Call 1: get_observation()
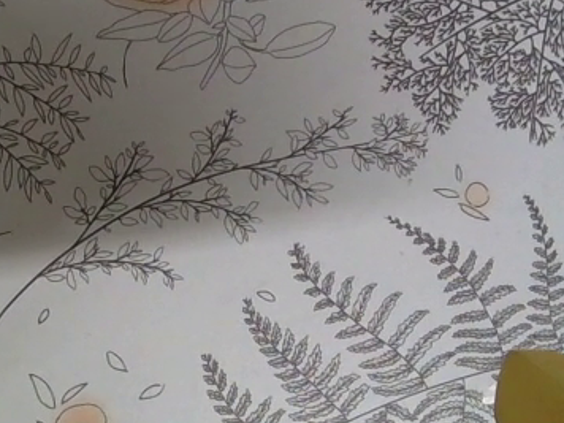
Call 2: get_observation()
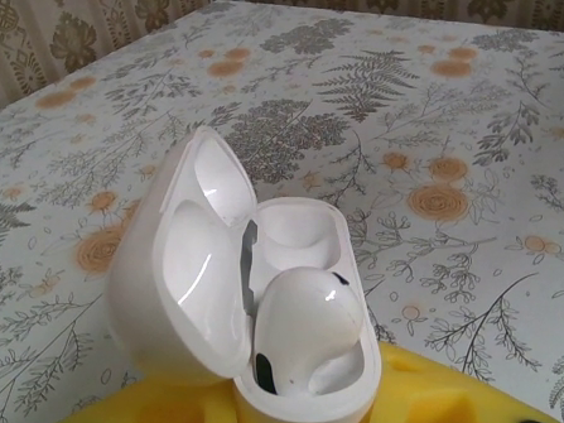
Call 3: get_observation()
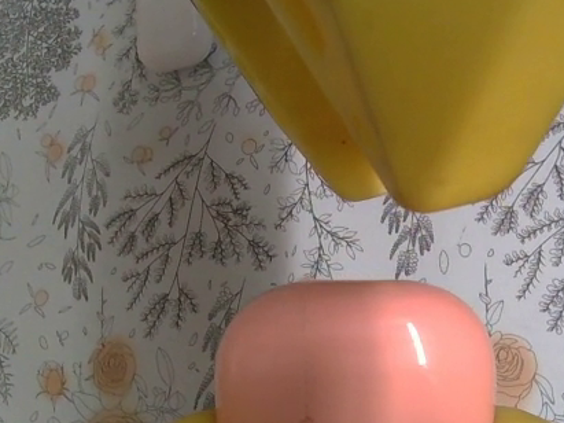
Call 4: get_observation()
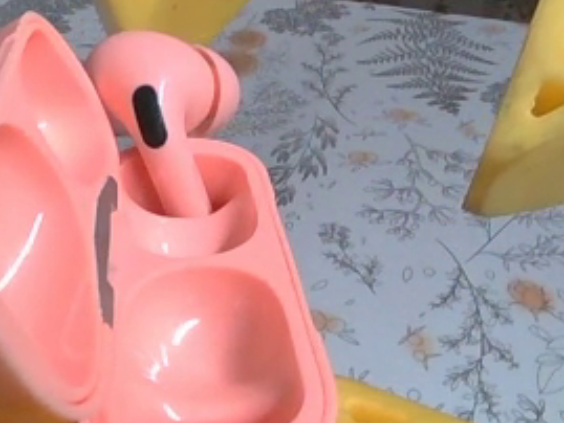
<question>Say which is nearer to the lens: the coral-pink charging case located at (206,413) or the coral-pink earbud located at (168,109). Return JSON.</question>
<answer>{"value": "coral-pink charging case"}</answer>
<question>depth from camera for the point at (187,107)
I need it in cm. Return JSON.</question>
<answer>{"value_cm": 10.7}</answer>
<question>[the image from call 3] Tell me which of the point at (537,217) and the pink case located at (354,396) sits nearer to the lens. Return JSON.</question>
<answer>{"value": "pink case located at (354,396)"}</answer>
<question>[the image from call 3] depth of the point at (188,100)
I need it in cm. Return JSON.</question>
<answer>{"value_cm": 32.3}</answer>
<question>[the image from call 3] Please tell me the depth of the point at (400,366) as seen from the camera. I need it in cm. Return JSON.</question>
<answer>{"value_cm": 7.3}</answer>
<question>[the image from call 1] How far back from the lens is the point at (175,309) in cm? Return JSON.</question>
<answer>{"value_cm": 16.4}</answer>
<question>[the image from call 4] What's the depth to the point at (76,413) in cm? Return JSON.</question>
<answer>{"value_cm": 6.1}</answer>
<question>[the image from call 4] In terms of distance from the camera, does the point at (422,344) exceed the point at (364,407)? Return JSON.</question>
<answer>{"value": true}</answer>
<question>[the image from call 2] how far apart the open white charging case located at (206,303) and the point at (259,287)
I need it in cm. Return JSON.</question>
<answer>{"value_cm": 1.8}</answer>
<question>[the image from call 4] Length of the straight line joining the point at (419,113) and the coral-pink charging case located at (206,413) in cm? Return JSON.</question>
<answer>{"value_cm": 48.8}</answer>
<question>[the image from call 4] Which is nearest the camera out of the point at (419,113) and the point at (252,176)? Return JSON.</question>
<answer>{"value": "point at (252,176)"}</answer>
